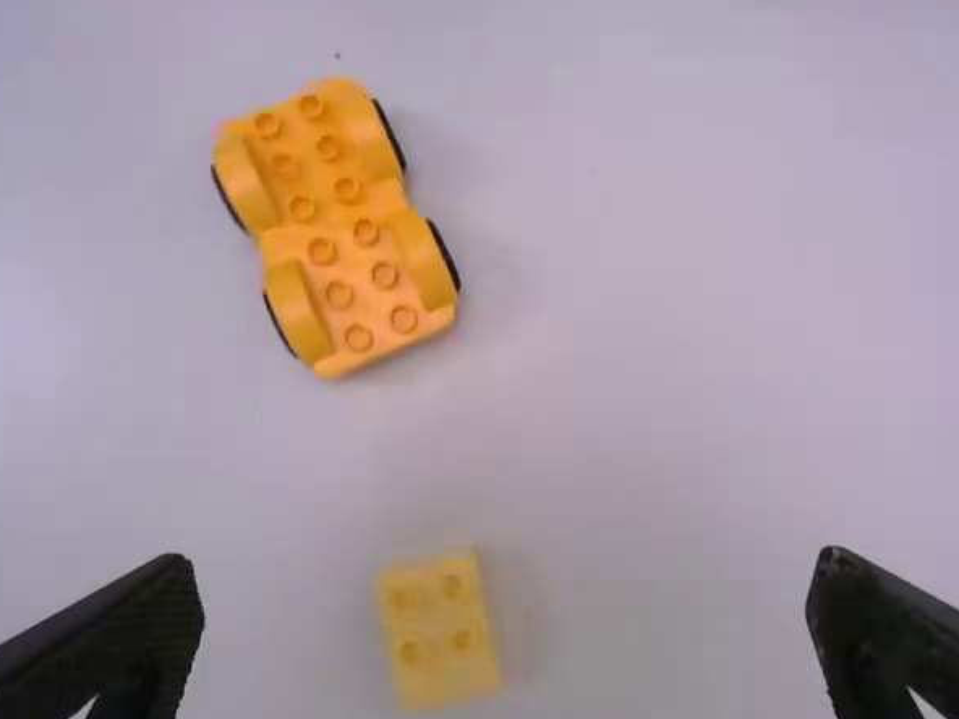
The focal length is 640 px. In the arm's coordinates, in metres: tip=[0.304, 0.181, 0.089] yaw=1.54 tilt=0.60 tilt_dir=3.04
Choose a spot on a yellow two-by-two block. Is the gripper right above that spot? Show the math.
Yellow two-by-two block: pixel (439, 629)
Where the gripper would land: (485, 509)
Error right in the image ≈ -0.014 m
Error up in the image ≈ -0.034 m
Image right, in the arm's axes = (cos(yaw), sin(yaw)) = (cos(1.54), sin(1.54)) = (0.031, 1.000)
Image up, in the arm's axes = (-sin(yaw), cos(yaw)) = (-1.000, 0.031)
Move = error right × image right + error up × image up = -0.014 × (0.031, 1.000) + (-0.034) × (-1.000, 0.031) = (0.034, -0.015) m
Goal = tip + move = (0.304, 0.181) + (0.034, -0.015) = (0.338, 0.166) m
Distance to move = √(0.034² + (-0.015)²) = 0.037 m
Lined up (within 0.02 m)? 0.037 ≥ 0.02, so no
